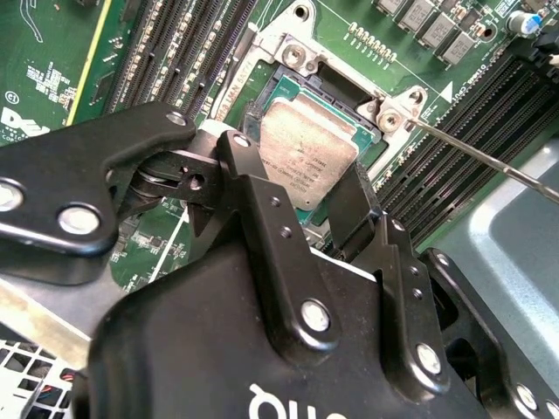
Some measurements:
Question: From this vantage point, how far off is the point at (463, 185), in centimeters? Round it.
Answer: 16 cm.

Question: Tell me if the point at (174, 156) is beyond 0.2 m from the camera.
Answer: No.

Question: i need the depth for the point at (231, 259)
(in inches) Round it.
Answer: 3 in.

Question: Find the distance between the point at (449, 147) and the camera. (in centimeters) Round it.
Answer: 15 cm.

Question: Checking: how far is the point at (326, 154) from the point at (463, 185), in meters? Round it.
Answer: 0.07 m.

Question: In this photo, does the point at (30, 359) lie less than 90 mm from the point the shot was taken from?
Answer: No.

